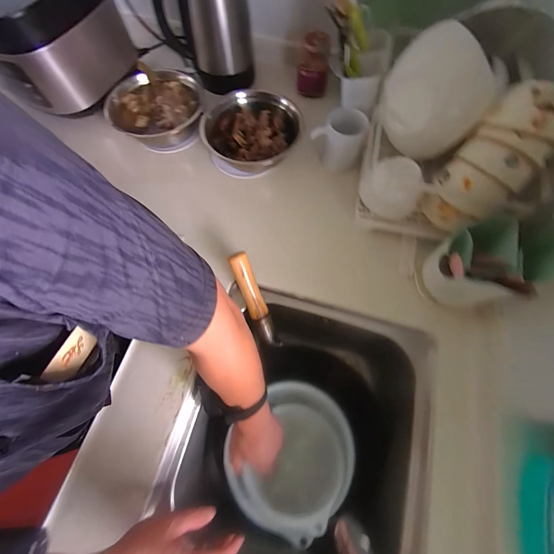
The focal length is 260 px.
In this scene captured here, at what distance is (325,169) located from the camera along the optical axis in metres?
0.563

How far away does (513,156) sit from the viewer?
1.242ft

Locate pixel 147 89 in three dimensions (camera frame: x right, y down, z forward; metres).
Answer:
(-0.300, -0.435, 0.609)

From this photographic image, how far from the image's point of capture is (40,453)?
27.8 cm

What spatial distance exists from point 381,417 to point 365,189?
1.448 feet

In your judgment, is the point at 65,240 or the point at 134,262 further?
the point at 134,262

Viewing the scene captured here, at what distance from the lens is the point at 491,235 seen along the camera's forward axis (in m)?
0.388

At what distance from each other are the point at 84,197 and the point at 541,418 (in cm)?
55.7

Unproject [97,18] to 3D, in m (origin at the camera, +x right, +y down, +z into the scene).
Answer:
(-0.412, -0.595, 0.604)

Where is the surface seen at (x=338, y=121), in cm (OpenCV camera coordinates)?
(12.4, -31.4, 52.9)

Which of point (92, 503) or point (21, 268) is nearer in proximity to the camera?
point (21, 268)

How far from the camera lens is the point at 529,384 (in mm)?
369

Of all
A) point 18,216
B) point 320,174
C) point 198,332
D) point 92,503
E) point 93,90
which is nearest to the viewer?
point 18,216

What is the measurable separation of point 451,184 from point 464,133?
0.091 metres

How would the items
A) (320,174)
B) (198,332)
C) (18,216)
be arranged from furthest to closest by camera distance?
(320,174), (198,332), (18,216)

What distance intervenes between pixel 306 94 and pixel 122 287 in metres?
0.694

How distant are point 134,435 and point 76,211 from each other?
409mm

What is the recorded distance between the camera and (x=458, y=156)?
0.427 metres

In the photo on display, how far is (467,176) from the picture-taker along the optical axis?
0.410 metres

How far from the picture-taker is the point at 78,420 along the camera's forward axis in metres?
0.315

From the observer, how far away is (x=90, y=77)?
69.7 centimetres

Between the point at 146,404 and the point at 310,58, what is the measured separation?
778 mm

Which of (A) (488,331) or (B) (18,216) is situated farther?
(A) (488,331)
